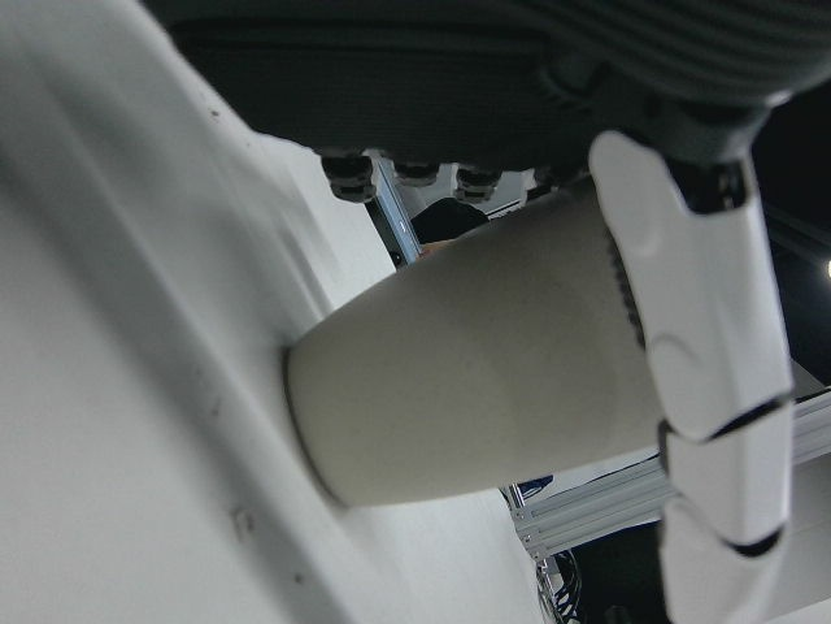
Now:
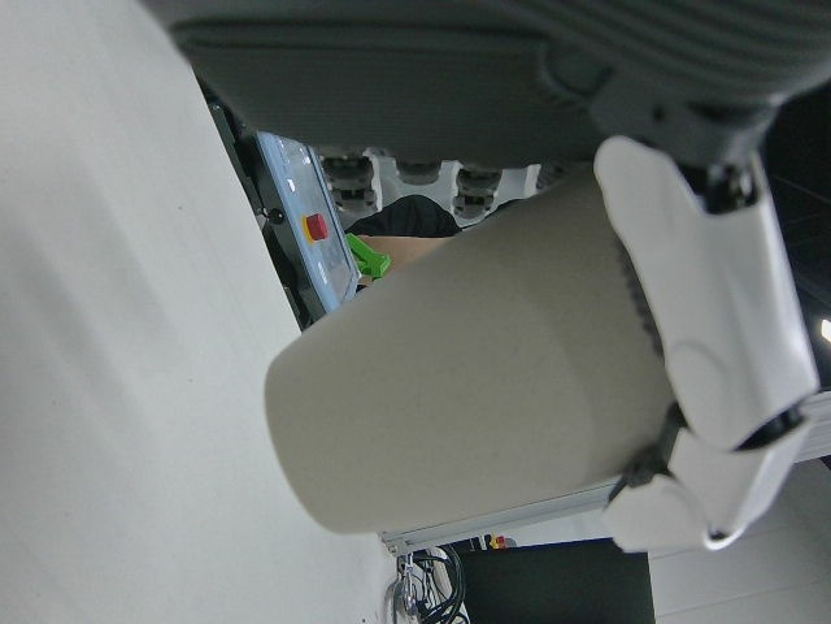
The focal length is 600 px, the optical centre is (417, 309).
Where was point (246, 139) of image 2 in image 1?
hidden
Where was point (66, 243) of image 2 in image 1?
hidden
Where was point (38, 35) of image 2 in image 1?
[297, 178]
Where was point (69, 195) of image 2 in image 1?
hidden
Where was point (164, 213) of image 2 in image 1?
hidden
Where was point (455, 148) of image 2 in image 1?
on the gripper
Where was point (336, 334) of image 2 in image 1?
moved
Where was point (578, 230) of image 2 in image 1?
moved
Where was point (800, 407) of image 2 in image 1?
on the gripper
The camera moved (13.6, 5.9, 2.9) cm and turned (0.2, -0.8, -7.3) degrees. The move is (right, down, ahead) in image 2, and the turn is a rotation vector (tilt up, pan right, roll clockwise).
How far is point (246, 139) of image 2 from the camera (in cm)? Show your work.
Same point in image 1: hidden, so can't triangulate
Depth ≈ 60.2 cm
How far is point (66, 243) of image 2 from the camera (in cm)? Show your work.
Same point in image 1: hidden, so can't triangulate
Depth ≈ 27.6 cm
